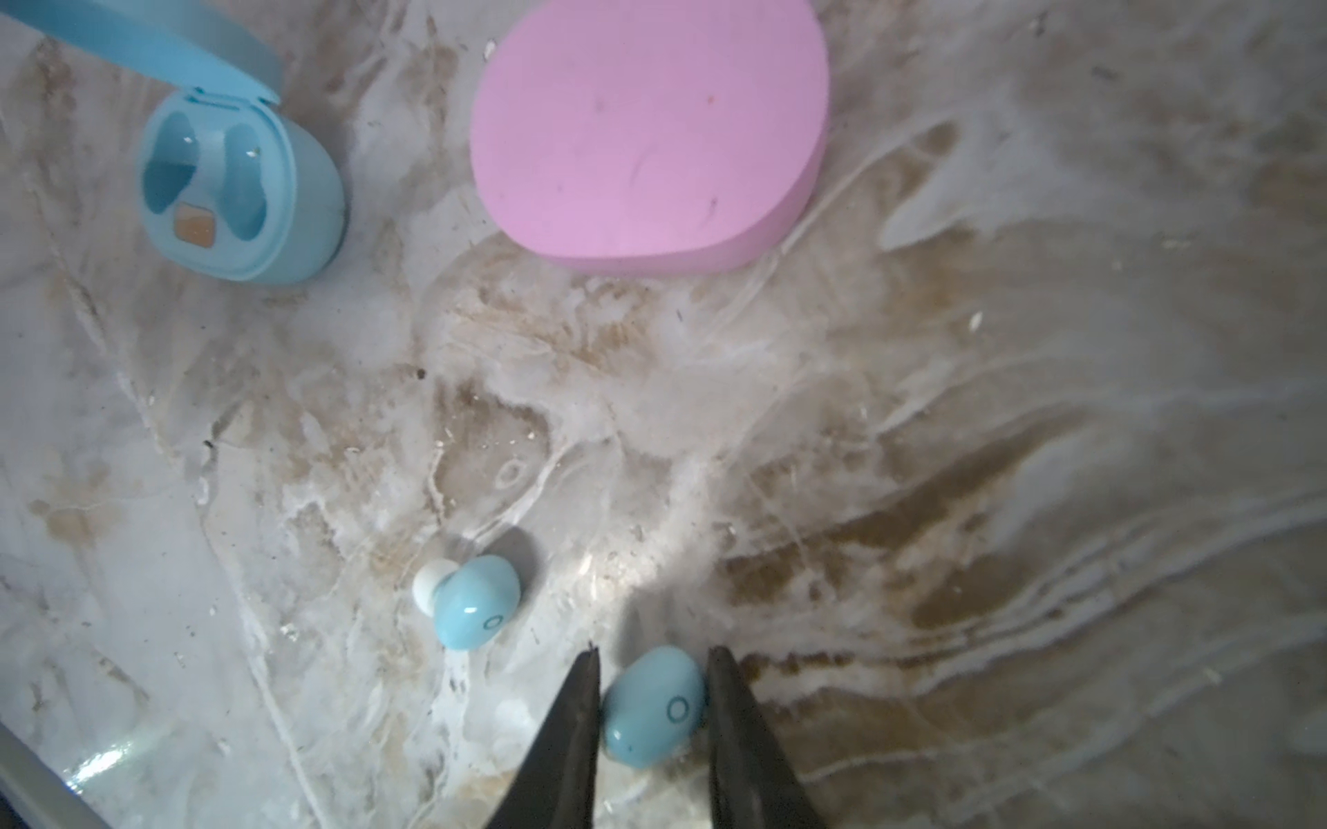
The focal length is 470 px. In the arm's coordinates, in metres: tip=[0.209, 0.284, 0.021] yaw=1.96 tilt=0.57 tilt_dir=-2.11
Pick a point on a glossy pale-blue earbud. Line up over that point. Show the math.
Glossy pale-blue earbud: at (656, 695)
Spot straight below the gripper: (648, 675)
Gap right in the picture ≈ 0.004 m
Gap up in the picture ≈ -0.002 m
Picture right, in the arm's axes = (cos(yaw), sin(yaw)) = (cos(1.96), sin(1.96)) = (-0.379, 0.925)
Picture up, in the arm's axes = (-sin(yaw), cos(yaw)) = (-0.925, -0.379)
Move = gap right × picture right + gap up × picture up = 0.004 × (-0.379, 0.925) + (-0.002) × (-0.925, -0.379) = (0.000, 0.004) m
Target = tip + move = (0.209, 0.284) + (0.000, 0.004) = (0.209, 0.288) m
Distance to move = √(0.000² + 0.004²) = 0.004 m
Lined up to begin with (within 0.02 m)? 0.004 < 0.02, so yes
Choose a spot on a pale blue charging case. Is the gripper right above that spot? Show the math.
Pale blue charging case: at (242, 194)
Spot straight below the gripper: (648, 675)
Gap right in the picture ≈ -0.098 m
Gap up in the picture ≈ 0.099 m
Picture right, in the arm's axes = (cos(yaw), sin(yaw)) = (cos(1.96), sin(1.96)) = (-0.379, 0.925)
Picture up, in the arm's axes = (-sin(yaw), cos(yaw)) = (-0.925, -0.379)
Move = gap right × picture right + gap up × picture up = -0.098 × (-0.379, 0.925) + 0.099 × (-0.925, -0.379) = (-0.054, -0.128) m
Target = tip + move = (0.209, 0.284) + (-0.054, -0.128) = (0.155, 0.156) m
Distance to move = √((-0.054)² + (-0.128)²) = 0.139 m
Lined up (within 0.02 m)? 0.139 ≥ 0.02, so no
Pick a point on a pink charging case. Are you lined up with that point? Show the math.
Pink charging case: at (652, 119)
Spot straight below the gripper: (648, 675)
Gap right in the picture ≈ 0.009 m
Gap up in the picture ≈ 0.091 m
Picture right, in the arm's axes = (cos(yaw), sin(yaw)) = (cos(1.96), sin(1.96)) = (-0.379, 0.925)
Picture up, in the arm's axes = (-sin(yaw), cos(yaw)) = (-0.925, -0.379)
Move = gap right × picture right + gap up × picture up = 0.009 × (-0.379, 0.925) + 0.091 × (-0.925, -0.379) = (-0.088, -0.026) m
Target = tip + move = (0.209, 0.284) + (-0.088, -0.026) = (0.121, 0.258) m
Distance to move = √((-0.088)² + (-0.026)²) = 0.092 m
Lined up (within 0.02 m)? 0.092 ≥ 0.02, so no
